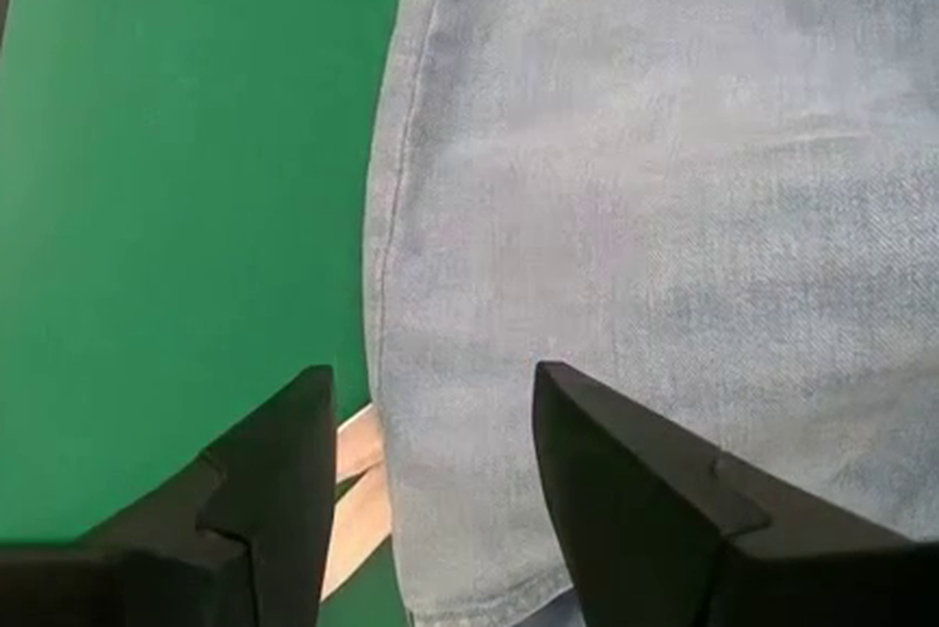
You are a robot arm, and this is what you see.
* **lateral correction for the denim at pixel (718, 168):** Right.
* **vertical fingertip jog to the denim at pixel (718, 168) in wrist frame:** Up by 0.2 inches.
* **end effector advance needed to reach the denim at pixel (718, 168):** 6.9 inches.
